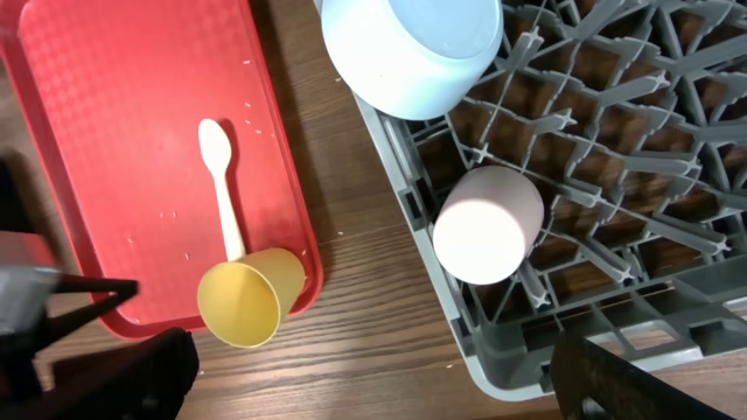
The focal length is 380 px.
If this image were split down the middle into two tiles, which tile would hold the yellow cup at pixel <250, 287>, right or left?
Left
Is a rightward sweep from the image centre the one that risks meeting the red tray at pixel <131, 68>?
No
